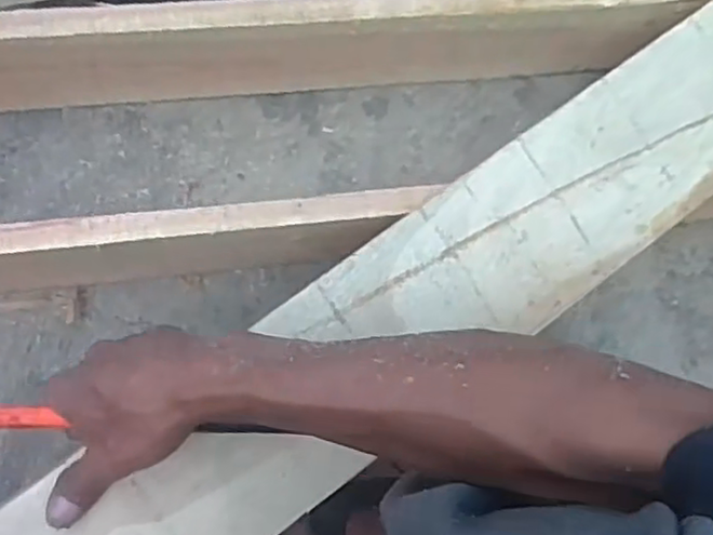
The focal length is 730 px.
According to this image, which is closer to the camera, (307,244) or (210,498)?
(210,498)

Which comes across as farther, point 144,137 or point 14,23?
point 144,137

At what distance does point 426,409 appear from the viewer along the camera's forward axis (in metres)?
0.322

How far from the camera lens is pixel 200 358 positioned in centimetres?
36.8

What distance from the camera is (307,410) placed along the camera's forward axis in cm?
33.6

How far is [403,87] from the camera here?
673 mm

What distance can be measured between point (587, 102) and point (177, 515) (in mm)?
395

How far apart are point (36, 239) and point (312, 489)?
9.70 inches

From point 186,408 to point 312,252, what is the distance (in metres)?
0.286

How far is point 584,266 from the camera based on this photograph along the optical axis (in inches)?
20.45

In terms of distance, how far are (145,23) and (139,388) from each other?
278 millimetres

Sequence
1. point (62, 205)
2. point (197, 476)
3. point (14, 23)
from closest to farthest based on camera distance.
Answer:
point (197, 476), point (14, 23), point (62, 205)

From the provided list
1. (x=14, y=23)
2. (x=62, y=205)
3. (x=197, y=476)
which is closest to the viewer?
(x=197, y=476)

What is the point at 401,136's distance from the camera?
672mm

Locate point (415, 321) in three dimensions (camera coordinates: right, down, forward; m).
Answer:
(0.038, 0.038, 0.485)

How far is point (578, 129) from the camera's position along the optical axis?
0.536 meters

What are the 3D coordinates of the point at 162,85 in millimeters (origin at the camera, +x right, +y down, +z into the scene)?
(-158, -141, 610)

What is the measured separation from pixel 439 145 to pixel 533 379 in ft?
1.304

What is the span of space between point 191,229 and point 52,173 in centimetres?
18.0

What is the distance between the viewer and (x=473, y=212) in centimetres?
50.9

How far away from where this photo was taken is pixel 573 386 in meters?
0.305

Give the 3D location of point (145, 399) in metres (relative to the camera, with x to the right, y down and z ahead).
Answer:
(-0.109, 0.069, 0.363)

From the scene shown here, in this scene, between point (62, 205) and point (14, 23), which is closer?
point (14, 23)
